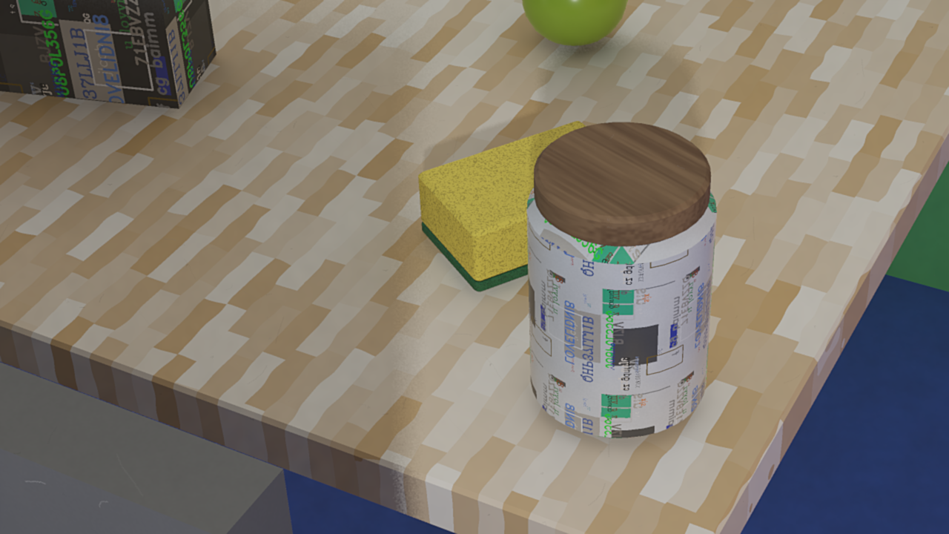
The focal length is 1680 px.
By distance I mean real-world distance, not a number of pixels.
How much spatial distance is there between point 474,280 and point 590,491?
15.0 cm

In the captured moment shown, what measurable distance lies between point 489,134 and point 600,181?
0.853ft

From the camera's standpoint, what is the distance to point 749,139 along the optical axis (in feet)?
3.054

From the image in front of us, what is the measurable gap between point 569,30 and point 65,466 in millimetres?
701

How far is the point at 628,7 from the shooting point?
41.49 inches

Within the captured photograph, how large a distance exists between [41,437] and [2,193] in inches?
24.17

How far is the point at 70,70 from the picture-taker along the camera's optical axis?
97.9cm

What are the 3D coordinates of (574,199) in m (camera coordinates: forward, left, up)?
(0.682, -0.040, 0.027)

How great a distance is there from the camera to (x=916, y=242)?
211.5 centimetres

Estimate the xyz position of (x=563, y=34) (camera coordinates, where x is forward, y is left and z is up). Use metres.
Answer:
(0.993, -0.053, 0.137)

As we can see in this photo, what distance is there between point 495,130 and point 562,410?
0.820 ft

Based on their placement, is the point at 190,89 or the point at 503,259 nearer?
the point at 503,259

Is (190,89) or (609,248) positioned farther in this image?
(190,89)

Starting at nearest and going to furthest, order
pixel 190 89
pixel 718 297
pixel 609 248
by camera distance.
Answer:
pixel 609 248 → pixel 718 297 → pixel 190 89

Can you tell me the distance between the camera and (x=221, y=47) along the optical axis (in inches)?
40.65

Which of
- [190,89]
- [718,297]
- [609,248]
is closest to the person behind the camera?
[609,248]

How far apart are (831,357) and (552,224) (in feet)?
0.640

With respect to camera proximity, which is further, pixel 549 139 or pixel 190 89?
pixel 190 89

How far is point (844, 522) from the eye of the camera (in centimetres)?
182.6

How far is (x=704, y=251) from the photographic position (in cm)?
69.8

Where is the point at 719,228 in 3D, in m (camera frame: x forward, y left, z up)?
(0.867, -0.126, 0.020)

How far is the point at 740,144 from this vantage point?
0.927 meters

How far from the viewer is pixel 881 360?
2.034 meters
